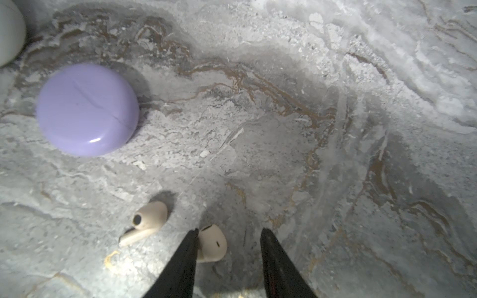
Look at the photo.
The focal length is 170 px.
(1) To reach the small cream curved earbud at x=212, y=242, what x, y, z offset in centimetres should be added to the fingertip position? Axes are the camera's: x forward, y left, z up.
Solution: (0.1, 0.9, -0.2)
